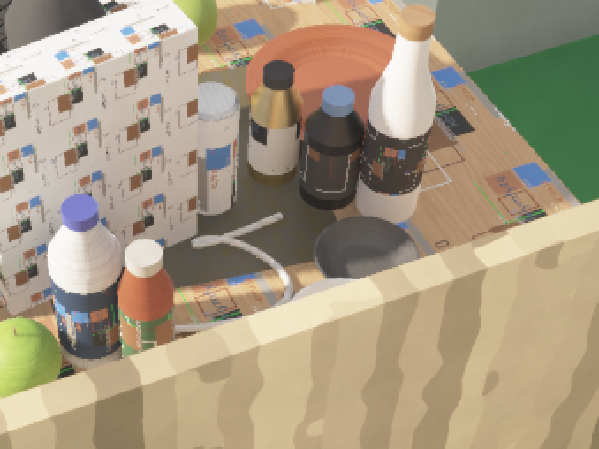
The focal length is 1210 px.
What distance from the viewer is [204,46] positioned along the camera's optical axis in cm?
139.1

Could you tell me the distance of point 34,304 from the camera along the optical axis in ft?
3.66

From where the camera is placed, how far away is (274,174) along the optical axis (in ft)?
4.04

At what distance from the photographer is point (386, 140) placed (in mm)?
1140

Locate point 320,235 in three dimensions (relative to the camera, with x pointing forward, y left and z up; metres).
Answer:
(1.171, -0.020, -0.011)

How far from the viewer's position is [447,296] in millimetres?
678

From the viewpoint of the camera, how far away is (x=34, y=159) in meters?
0.99

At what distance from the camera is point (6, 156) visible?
0.97 meters

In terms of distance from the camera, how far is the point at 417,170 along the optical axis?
1177mm

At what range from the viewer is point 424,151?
116.5 centimetres
